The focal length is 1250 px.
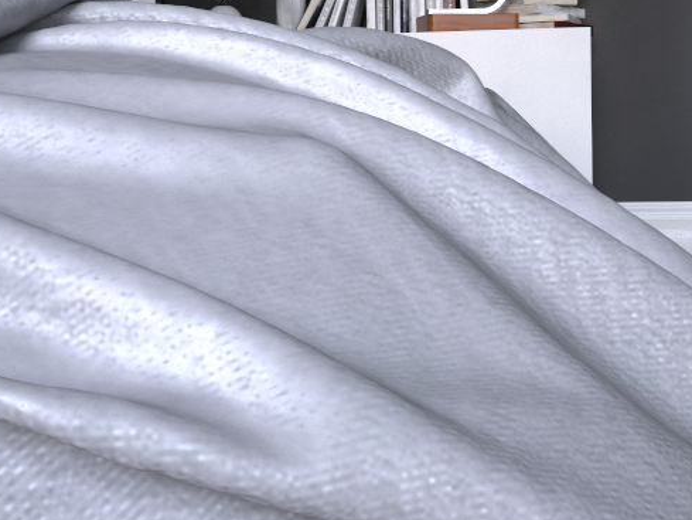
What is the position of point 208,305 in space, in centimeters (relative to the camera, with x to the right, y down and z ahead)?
(-6, 2, 51)

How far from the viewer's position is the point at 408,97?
0.82 m

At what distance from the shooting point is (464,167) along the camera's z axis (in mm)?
697

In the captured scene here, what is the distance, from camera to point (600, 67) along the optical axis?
4.32 m

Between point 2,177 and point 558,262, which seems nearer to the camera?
point 2,177

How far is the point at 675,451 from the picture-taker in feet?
1.94

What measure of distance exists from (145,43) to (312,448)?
44 cm

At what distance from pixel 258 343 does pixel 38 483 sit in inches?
3.9

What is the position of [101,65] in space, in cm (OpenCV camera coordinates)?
(-15, -12, 78)

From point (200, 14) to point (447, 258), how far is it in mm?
389

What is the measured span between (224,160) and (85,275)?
0.43 ft

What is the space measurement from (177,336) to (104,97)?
241 millimetres

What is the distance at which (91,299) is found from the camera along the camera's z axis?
0.52 metres

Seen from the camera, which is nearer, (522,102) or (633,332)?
(633,332)

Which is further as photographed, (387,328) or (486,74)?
(486,74)

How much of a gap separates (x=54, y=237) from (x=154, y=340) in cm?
7

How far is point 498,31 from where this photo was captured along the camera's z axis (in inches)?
146

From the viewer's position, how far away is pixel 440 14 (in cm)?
373

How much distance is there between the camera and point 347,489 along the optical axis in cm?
47

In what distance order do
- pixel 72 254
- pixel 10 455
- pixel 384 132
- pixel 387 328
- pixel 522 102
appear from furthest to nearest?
pixel 522 102 → pixel 384 132 → pixel 387 328 → pixel 72 254 → pixel 10 455

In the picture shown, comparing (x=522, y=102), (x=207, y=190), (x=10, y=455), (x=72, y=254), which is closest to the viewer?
(x=10, y=455)

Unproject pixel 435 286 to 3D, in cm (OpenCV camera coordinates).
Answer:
(4, 1, 60)

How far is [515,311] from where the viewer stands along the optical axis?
62cm
